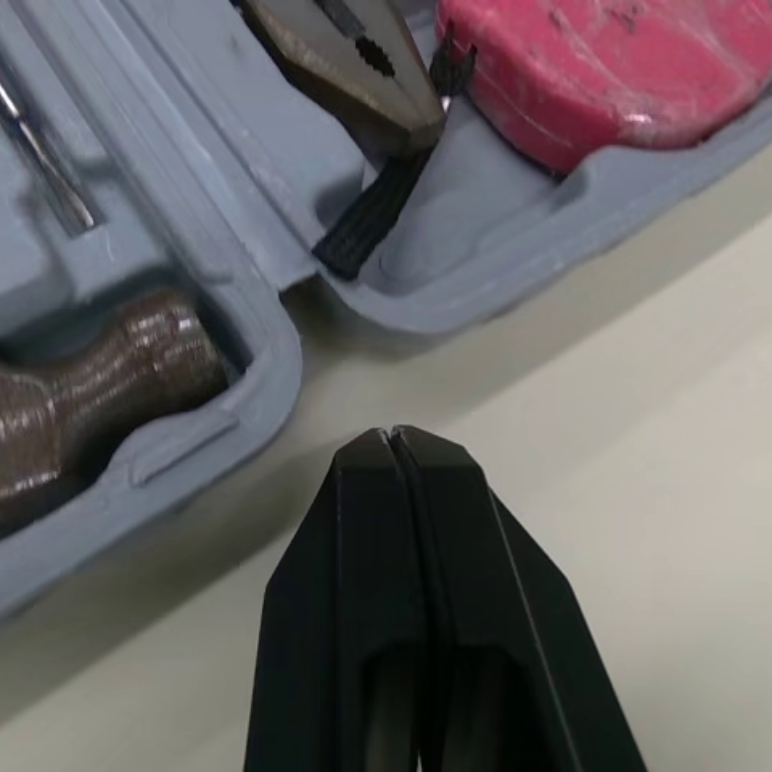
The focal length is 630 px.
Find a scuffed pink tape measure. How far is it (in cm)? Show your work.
Position in the image: (576, 76)
Opposite edges: (470, 86), (764, 86)
Size in pixels = 764 - 470 = 294 px
True size ≈ 5.3 cm
Distance = focal length * true size / size in pixels = 630 * 5.3 / 294 = 11.4 cm
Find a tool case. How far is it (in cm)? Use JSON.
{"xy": [219, 172], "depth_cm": 10.2}
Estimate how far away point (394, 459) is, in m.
0.085
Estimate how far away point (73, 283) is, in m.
0.099
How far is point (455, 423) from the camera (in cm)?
10.8
